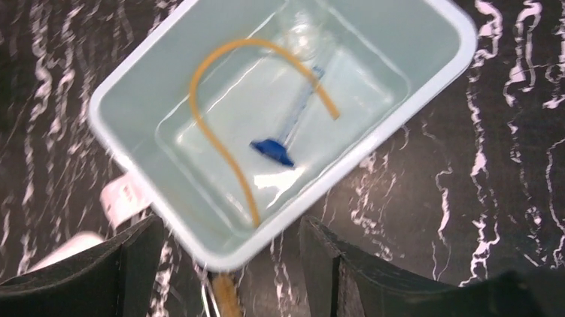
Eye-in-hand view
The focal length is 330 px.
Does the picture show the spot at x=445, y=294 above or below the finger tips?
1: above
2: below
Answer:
2
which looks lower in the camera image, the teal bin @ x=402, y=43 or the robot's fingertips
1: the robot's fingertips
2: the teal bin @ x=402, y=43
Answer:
1
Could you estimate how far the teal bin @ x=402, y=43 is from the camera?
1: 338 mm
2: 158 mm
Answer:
1
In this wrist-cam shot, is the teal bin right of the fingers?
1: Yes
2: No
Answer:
1
